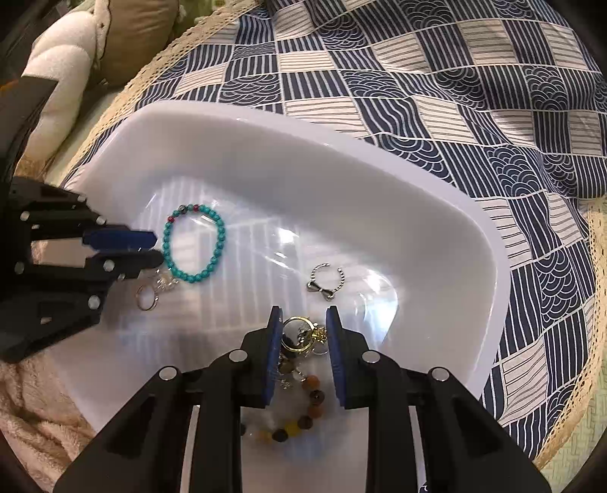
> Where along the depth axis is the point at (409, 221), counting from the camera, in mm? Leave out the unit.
110
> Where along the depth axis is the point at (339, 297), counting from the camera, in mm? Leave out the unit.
149
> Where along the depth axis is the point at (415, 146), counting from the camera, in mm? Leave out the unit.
190
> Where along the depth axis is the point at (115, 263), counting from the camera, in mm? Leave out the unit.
110
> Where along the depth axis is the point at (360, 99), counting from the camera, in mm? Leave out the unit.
213
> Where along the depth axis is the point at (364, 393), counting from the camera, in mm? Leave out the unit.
62
